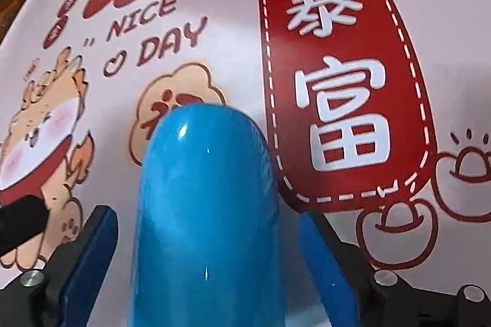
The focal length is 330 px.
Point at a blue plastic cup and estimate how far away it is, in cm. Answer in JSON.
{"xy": [207, 241], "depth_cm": 10.4}
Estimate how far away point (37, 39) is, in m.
0.492
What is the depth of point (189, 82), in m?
0.241
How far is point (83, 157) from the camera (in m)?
0.269
